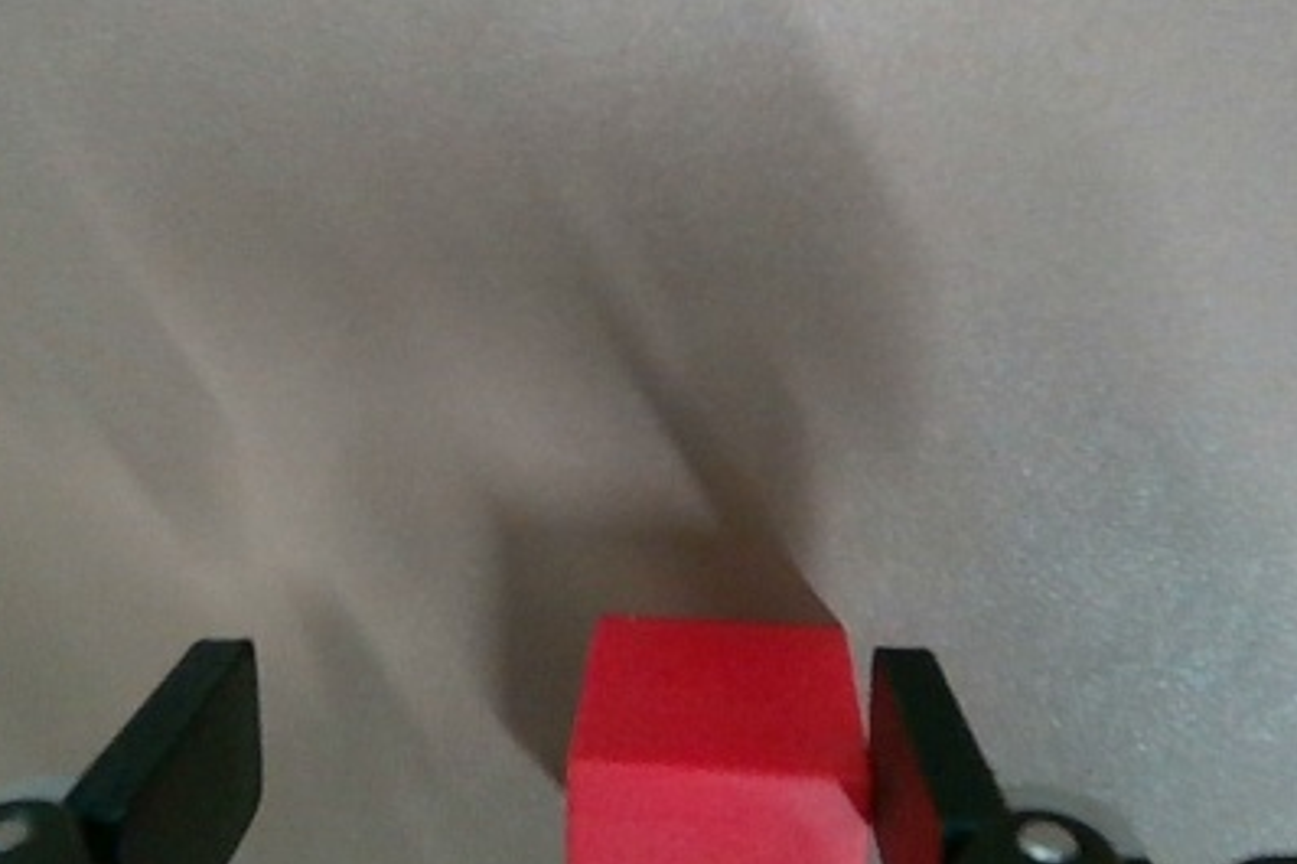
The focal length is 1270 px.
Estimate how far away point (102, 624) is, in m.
0.182
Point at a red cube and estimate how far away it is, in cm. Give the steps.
Location: (715, 761)
Edge pixels: (569, 813), (869, 829)
Size in pixels = √((869 - 569)² + (829 - 813)²) = 300 px
Real size ≈ 3.2 cm
Distance = focal length · real size / size in pixels = 1270 · 3.2 / 300 = 13.5 cm
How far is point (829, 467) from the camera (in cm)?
17.0
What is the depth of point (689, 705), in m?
0.147
